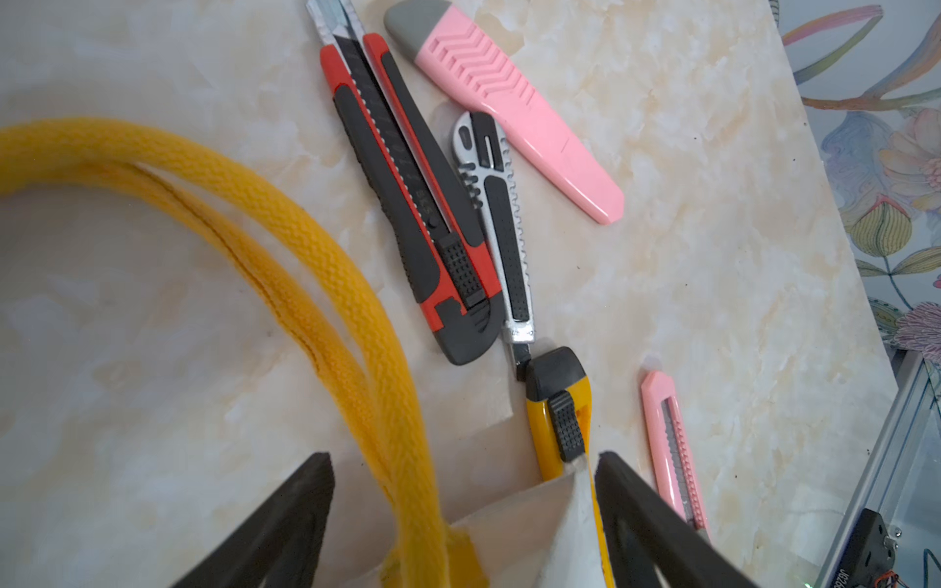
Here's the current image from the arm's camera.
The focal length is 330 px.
In the wrist cam, what up/down offset separates the end effector's pointing axis from the pink knife near 509,101? (in cm) Round it. Don't use digits.
Up nine centimetres.
Would you say the yellow art knife near 560,407 is left or right of the gripper?
Right.
What distance is the silver knife near 499,218 from the robot's fingertips? (in cm) Round it. Don't use digits.
Eleven centimetres.
Required end-effector translation to the red-and-black knife near 407,204? (in cm) Round it. Don't use digits.
Left three centimetres, up five centimetres, forward eight centimetres.
Relative to the gripper, how far over to the left or right is the pink knife near 509,101? (in cm) Round it. Don't use digits.
Right two centimetres.
What's the remaining forward stroke to the pink knife near 509,101? (in cm) Round it. Don't use digits.
Thirteen centimetres.
Given the gripper's current pointing direction, how far ahead of the fingertips is the yellow art knife near 560,407? (in cm) Round it. Don't use digits.
Six centimetres.
